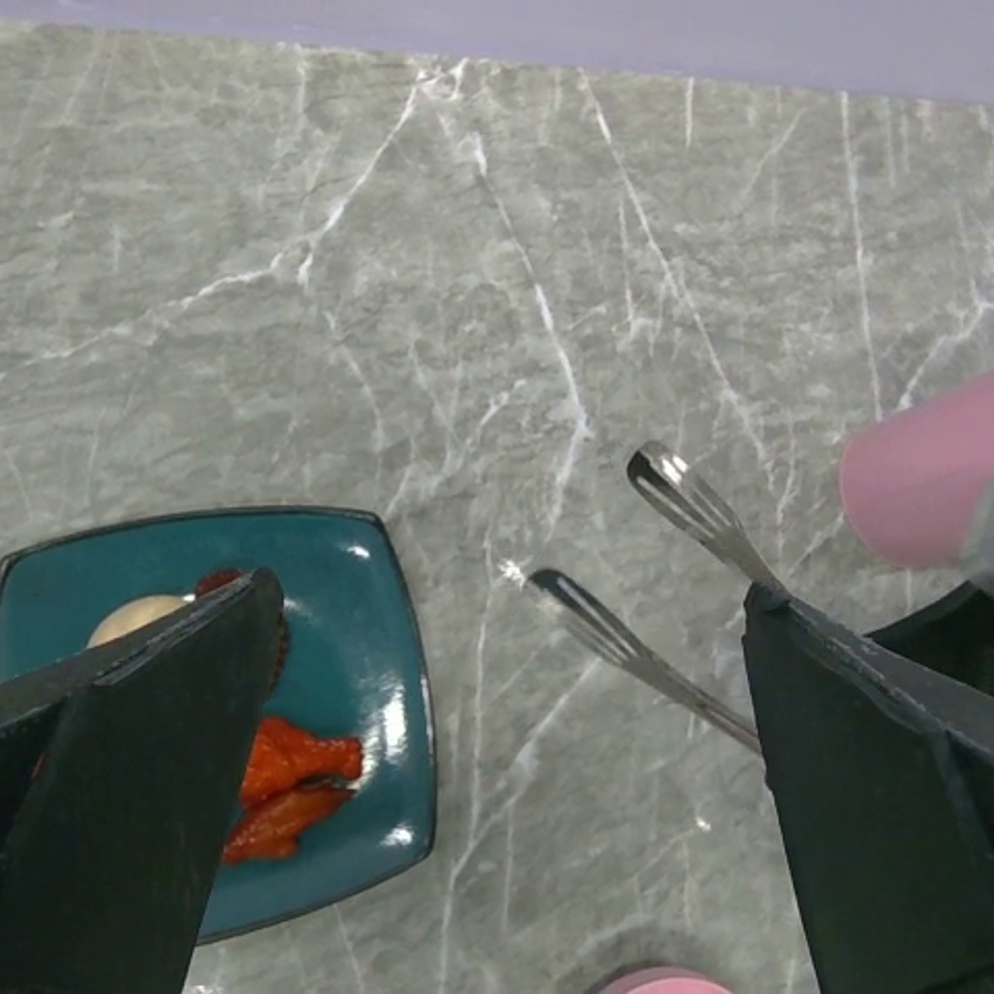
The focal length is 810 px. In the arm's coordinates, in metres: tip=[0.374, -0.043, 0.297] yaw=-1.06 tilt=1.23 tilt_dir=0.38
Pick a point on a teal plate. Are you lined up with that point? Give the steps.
Teal plate: pixel (353, 674)
Spot straight below the gripper: (335, 703)
Gap right in the image ≈ 0.007 m
Gap up in the image ≈ 0.014 m
Image right, in the arm's axes = (cos(yaw), sin(yaw)) = (cos(-1.06), sin(-1.06)) = (0.489, -0.872)
Image up, in the arm's axes = (-sin(yaw), cos(yaw)) = (0.872, 0.489)
Move = gap right * image right + gap up * image up = 0.007 * (0.489, -0.872) + 0.014 * (0.872, 0.489) = (0.016, 0.001) m
Target = tip + move = (0.374, -0.043) + (0.016, 0.001) = (0.390, -0.042) m
Length of the move = sqrt(0.016^2 + 0.001^2) = 0.016 m
Lined up (within 0.02 m)? 0.016 < 0.02, so yes
